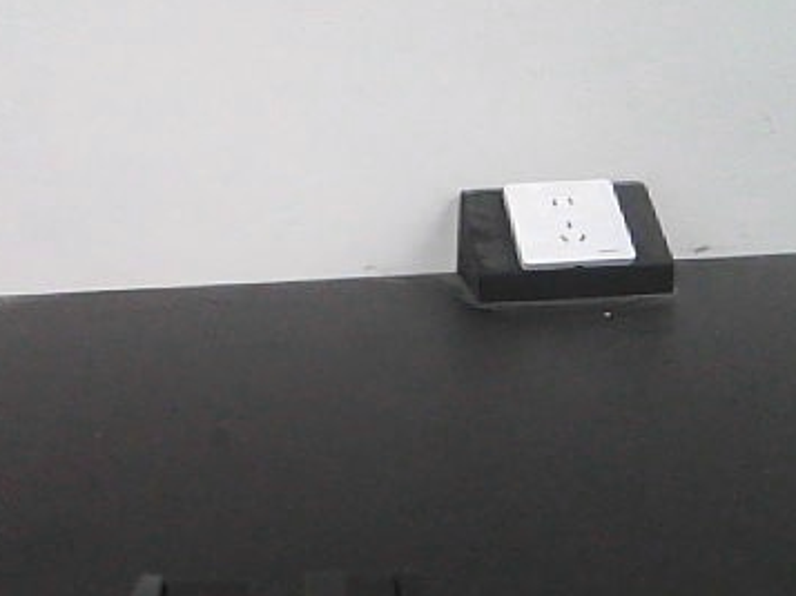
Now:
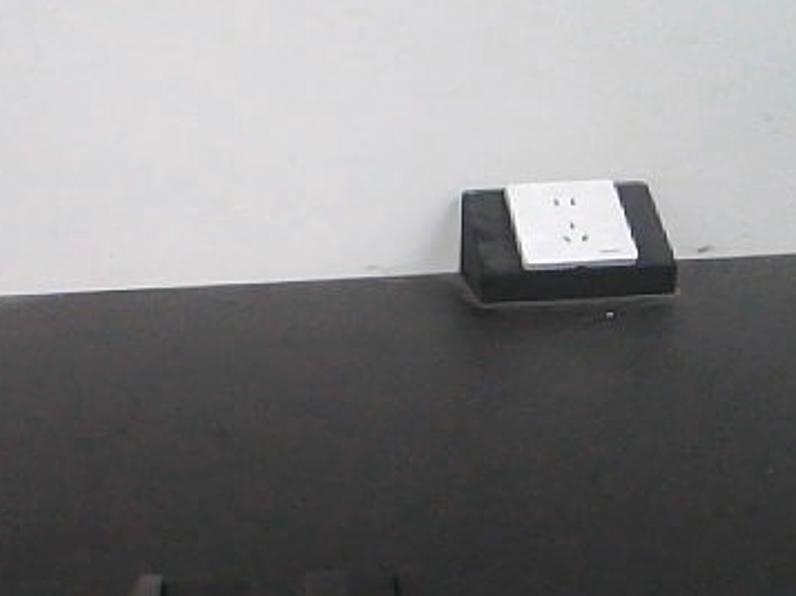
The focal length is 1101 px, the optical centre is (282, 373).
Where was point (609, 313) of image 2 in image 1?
[607, 313]
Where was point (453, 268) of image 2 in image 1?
[451, 268]
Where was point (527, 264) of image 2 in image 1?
[524, 264]
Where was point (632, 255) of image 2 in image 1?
[630, 255]
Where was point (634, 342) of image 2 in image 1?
[631, 343]
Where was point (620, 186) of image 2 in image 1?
[618, 186]
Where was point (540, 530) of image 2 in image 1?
[537, 531]
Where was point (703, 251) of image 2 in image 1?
[701, 251]
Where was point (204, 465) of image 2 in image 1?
[201, 466]
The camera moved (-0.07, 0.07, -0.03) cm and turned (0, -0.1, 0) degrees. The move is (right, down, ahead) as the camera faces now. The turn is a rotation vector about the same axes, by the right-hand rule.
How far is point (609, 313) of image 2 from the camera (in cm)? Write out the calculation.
Match in image 1: (607, 313)
Lens distortion: small
With the camera's turn undone = (607, 313) rotated by (0, 0.1, 0) degrees = (609, 313)
Shift in x = 609 − 609 = 0 px, too small to triangulate
Depth by eye ≈ 78.3 cm
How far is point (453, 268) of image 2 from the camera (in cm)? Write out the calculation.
Match in image 1: (451, 268)
Lens distortion: small
With the camera's turn undone = (451, 268) rotated by (0, 0.1, 0) degrees = (453, 268)
Shift in x = 453 − 453 = 0 px, too small to triangulate
Depth by eye ≈ 89.4 cm
